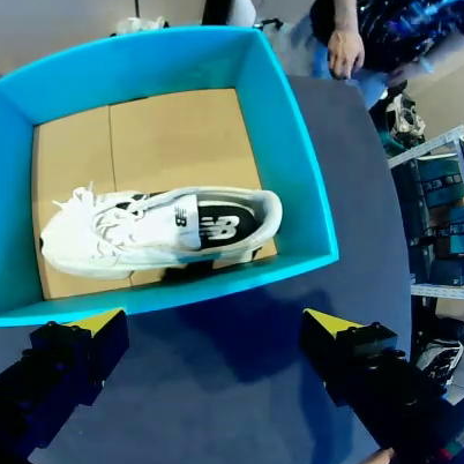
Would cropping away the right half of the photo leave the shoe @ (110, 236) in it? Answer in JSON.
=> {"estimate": "yes"}
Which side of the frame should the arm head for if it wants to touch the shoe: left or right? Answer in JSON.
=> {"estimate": "left"}
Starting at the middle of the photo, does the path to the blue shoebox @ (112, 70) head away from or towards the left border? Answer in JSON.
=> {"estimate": "towards"}
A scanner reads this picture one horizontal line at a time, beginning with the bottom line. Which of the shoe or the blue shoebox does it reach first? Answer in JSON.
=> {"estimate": "the shoe"}
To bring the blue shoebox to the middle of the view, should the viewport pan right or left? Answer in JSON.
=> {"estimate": "left"}
